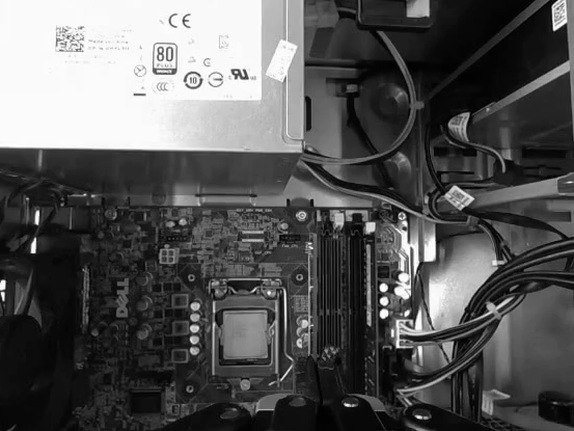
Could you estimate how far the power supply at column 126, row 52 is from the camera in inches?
5.9
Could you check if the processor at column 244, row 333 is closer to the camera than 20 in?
yes
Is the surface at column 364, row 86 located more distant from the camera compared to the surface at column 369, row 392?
yes
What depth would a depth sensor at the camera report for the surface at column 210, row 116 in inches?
5.9
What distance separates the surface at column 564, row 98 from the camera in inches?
7.6
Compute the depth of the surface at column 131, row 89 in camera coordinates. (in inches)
5.8
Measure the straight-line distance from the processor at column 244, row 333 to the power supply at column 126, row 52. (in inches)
7.6
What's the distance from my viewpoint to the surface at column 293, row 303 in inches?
11.3
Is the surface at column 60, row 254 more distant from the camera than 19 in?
no
